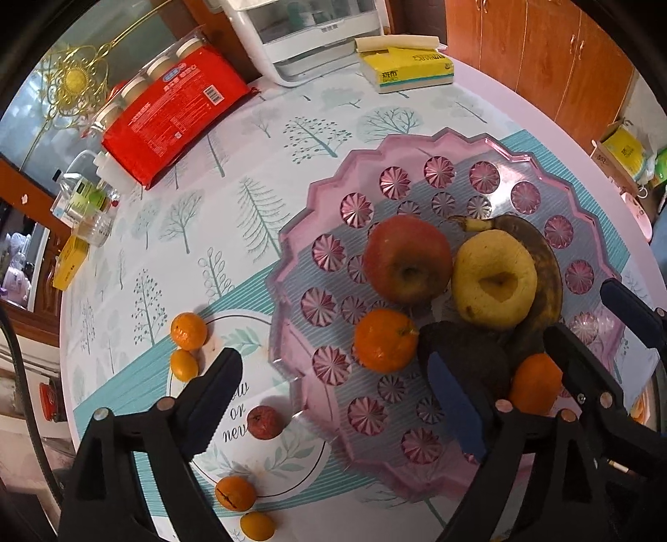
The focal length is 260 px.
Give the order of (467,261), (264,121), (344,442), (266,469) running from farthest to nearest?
(264,121)
(266,469)
(467,261)
(344,442)

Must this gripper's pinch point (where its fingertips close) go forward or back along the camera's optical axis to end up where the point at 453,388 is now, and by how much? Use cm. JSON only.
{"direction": "back", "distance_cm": 4.6}

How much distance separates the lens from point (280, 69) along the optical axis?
1.088ft

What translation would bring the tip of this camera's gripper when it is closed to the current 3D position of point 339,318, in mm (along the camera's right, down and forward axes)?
(6, -8, 58)

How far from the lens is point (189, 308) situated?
0.269 meters

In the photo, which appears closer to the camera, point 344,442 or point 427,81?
point 344,442

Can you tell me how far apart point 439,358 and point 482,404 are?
0.034m

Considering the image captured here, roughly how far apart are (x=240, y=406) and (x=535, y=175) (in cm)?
34.6

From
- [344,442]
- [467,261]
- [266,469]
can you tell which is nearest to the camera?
[344,442]

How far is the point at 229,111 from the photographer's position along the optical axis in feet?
1.341

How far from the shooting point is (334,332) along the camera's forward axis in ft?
0.597

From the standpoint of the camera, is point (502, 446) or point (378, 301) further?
point (378, 301)

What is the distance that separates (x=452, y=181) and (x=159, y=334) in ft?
1.220

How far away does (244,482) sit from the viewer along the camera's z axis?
0.178m

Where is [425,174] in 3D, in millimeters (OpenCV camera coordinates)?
(81, -95, 200)

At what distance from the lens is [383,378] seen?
0.174m

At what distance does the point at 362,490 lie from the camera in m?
0.167

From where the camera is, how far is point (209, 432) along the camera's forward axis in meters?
0.075

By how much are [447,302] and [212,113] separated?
1.624ft

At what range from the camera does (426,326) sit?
0.166 meters

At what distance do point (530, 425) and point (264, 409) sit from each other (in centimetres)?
19.3

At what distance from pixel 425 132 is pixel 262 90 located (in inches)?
14.39

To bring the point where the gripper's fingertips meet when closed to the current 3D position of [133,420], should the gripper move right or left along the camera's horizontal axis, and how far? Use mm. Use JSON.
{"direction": "left", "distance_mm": 67}

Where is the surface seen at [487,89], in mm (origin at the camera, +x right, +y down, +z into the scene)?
(262, -325, 278)

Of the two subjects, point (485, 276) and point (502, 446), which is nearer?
point (502, 446)

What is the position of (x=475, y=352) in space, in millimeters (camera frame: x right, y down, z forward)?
(86, 42, 133)

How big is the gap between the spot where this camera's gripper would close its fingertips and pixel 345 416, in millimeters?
51
